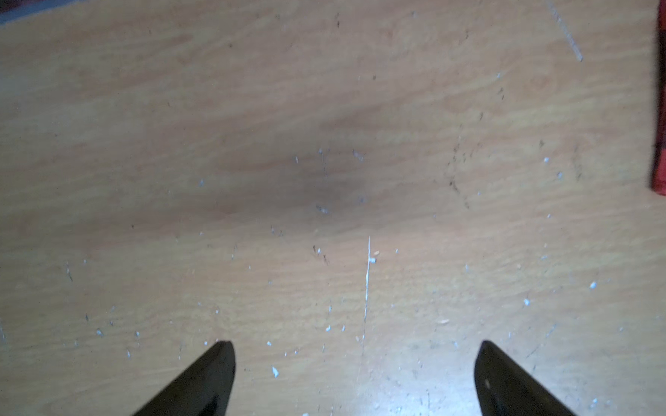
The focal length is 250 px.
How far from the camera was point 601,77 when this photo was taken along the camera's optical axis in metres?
0.185

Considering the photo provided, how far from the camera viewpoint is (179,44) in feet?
0.793

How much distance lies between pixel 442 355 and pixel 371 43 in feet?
0.789

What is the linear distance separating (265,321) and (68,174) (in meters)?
0.228

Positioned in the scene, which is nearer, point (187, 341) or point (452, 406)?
point (452, 406)

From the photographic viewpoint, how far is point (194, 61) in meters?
0.237

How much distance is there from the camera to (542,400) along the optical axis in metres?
0.062

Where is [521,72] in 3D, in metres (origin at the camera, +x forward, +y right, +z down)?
(0.194, 0.150, -0.100)

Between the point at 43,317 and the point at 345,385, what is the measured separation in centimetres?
27.4

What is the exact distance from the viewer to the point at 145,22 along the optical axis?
25.0 centimetres

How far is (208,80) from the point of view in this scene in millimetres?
233

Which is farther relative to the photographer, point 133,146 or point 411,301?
point 133,146

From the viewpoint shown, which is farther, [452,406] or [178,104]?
[178,104]

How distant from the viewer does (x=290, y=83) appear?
0.725ft

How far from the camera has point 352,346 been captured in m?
0.194

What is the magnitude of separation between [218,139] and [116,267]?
13.8 centimetres

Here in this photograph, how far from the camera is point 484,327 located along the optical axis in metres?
0.181

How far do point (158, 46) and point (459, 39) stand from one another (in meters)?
0.271

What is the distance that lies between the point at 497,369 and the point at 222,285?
0.649 feet

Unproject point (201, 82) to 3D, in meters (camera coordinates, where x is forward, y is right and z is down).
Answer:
(0.234, -0.118, -0.106)

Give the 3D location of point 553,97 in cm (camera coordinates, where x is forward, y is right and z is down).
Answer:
(18.8, 17.1, -8.0)
